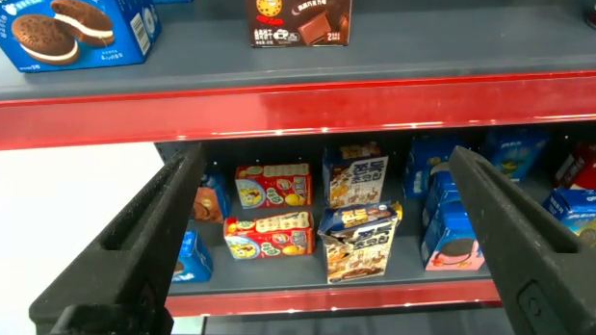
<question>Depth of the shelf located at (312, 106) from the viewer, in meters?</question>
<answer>~0.258 m</answer>
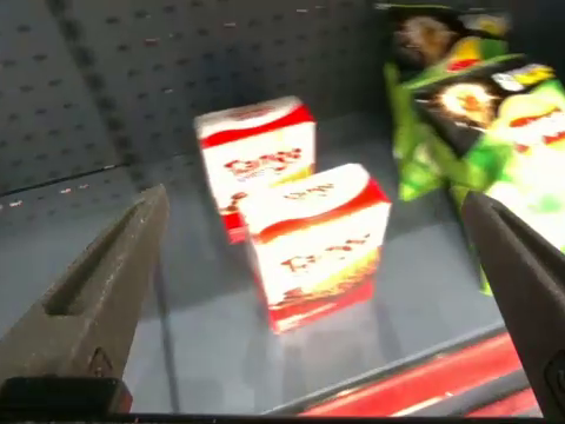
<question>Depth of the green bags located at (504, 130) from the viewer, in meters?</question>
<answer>~0.334 m</answer>
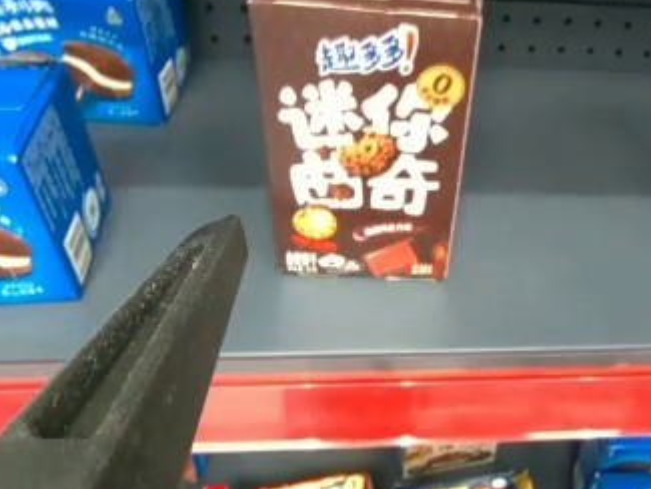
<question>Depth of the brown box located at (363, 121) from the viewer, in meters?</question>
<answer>~0.289 m</answer>
